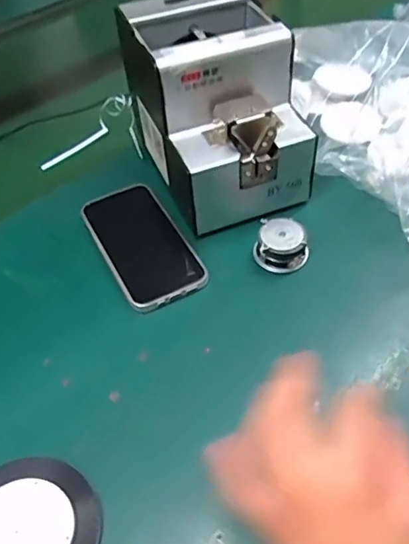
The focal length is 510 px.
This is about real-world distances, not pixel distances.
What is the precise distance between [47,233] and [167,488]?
0.29 m

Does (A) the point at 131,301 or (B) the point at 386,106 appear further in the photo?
(B) the point at 386,106

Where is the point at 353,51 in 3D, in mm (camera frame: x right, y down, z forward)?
(167, -245, 576)

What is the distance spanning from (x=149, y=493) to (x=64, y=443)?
7.6 cm

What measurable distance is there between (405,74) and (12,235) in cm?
44.0

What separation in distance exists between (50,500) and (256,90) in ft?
1.23

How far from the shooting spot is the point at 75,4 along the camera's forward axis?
94.2cm

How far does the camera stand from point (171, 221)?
0.50m

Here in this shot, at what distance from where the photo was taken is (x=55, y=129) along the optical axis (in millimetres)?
645

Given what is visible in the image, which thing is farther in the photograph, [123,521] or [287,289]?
[287,289]

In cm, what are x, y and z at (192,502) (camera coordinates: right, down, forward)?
(-0.8, 15.7, 33.7)

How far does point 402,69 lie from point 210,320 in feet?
1.12

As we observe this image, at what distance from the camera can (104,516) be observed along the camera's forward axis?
0.34 metres

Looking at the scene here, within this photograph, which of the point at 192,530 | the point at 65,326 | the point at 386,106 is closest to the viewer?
the point at 192,530

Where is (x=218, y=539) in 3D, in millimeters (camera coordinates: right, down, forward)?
(9, 175, 321)

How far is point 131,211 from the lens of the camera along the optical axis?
510 mm

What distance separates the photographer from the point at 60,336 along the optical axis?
438mm

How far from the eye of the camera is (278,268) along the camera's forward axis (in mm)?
460

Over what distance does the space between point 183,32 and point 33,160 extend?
0.763 feet

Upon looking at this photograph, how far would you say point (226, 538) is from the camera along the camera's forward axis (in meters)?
0.32

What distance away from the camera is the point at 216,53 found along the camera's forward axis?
1.434 feet

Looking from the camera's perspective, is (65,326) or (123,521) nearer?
(123,521)

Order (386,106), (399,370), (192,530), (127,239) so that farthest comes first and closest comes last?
(386,106)
(127,239)
(399,370)
(192,530)
